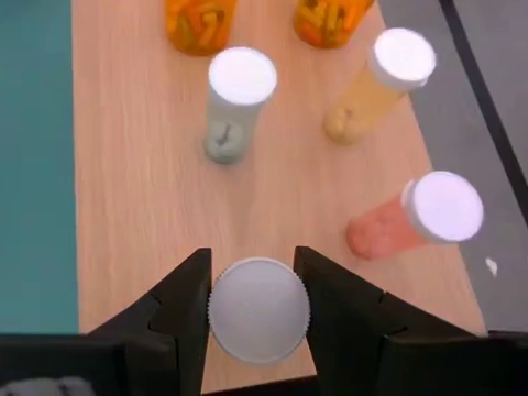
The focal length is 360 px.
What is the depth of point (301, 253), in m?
0.102
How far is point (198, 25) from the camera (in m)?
0.194
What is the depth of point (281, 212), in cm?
18.8
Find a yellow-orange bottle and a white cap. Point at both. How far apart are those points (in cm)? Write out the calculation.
Yellow-orange bottle: pixel (199, 18), depth ≈ 18.9 cm
White cap: pixel (257, 301), depth ≈ 8.4 cm
Gap in the image plane ≈ 12.3 cm
Depth gap = 18.9 − 8.4 = 10.5 cm
Straight-line distance = √(gap in the image plane² + depth gap²) = √(12.3² + 10.5²) = 16.2 cm
